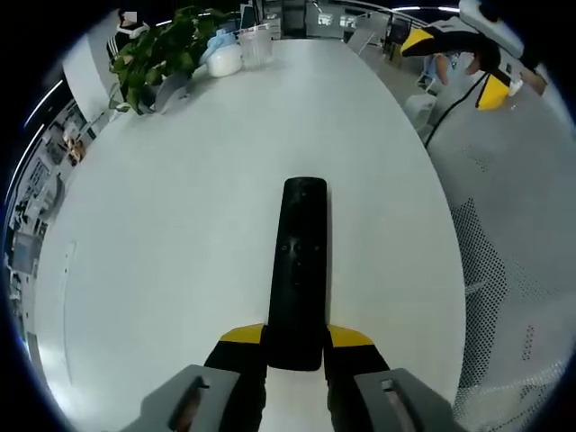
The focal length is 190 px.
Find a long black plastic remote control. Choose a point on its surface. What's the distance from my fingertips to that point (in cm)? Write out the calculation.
Where the fingertips would meet: pixel (294, 306), depth ≈ 12.4 cm
Long black plastic remote control: pixel (294, 332), depth ≈ 10.4 cm
Forward = object depth − fingertip depth = 10.4 − 12.4 = -2.0 cm
Right of the fingertips ≈ 0.0 cm
Down from the fingertips ≈ 1.0 cm
Distance = √(forward² + right² + down²) = √((-2.0)² + 0.0² + 1.0²) = 2.2 cm
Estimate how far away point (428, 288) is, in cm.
12.9
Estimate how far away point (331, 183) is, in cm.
17.4
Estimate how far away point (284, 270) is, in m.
0.122
